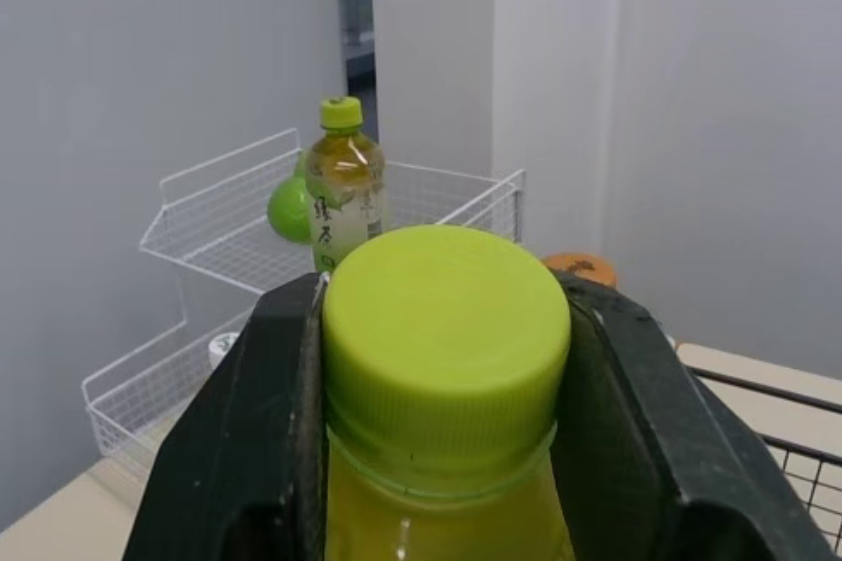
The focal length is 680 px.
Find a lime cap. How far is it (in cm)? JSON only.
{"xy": [444, 318], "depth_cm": 8.2}
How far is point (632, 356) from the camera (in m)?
0.07
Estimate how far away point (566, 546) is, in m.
0.09
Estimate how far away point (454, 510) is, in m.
0.08
